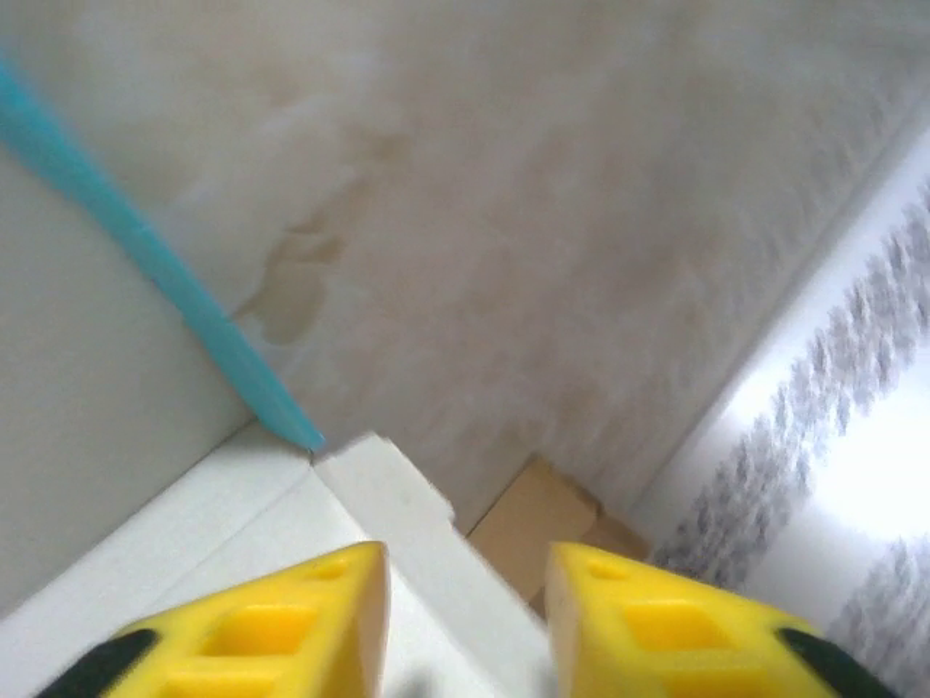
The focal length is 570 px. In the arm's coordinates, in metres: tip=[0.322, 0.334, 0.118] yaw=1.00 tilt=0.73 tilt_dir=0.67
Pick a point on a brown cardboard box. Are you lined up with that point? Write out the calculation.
Brown cardboard box: at (544, 509)
Spot straight below the gripper: (225, 312)
Error right in the picture ≈ 0.132 m
Error up in the picture ≈ -0.185 m
Picture right, in the arm's axes = (cos(yaw), sin(yaw)) = (cos(1.00), sin(1.00)) = (0.540, 0.841)
Picture up, in the arm's axes = (-sin(yaw), cos(yaw)) = (-0.841, 0.540)
Move = error right × picture right + error up × picture up = 0.132 × (0.540, 0.841) + (-0.185) × (-0.841, 0.540) = (0.227, 0.011) m
Target = tip + move = (0.322, 0.334) + (0.227, 0.011) = (0.549, 0.345) m
Length of the move = √(0.227² + 0.011²) = 0.227 m
Lined up (within 0.02 m)? 0.227 ≥ 0.02, so no
